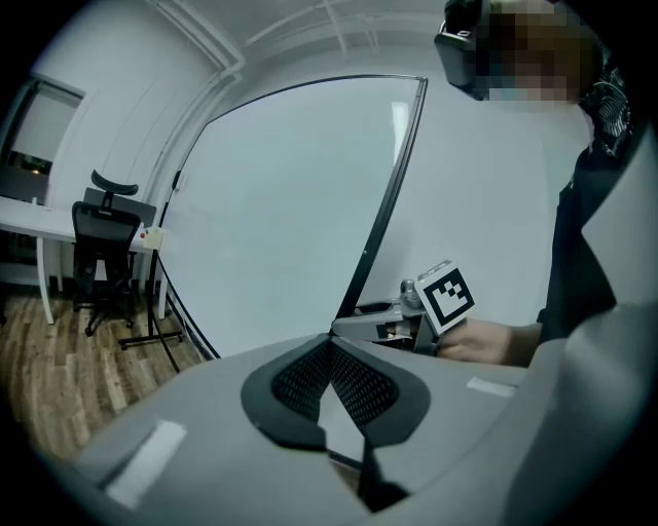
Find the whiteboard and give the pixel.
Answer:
(288,205)

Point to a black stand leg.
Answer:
(154, 318)

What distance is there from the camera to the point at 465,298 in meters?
0.14

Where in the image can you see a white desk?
[21,216]

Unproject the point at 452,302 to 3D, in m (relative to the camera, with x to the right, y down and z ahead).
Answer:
(0.141, 0.048, 0.148)

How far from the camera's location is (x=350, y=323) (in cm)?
21.1

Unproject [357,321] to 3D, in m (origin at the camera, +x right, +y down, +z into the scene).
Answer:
(0.038, 0.084, 0.207)

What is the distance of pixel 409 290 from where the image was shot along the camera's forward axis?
20.5 centimetres

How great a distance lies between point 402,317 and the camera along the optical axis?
6.82 inches

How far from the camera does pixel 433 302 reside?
0.15m

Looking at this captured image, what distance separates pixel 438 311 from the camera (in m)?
0.15

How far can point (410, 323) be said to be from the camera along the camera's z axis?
0.566ft

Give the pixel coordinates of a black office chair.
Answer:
(103, 241)

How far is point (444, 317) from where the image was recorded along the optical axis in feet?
0.48
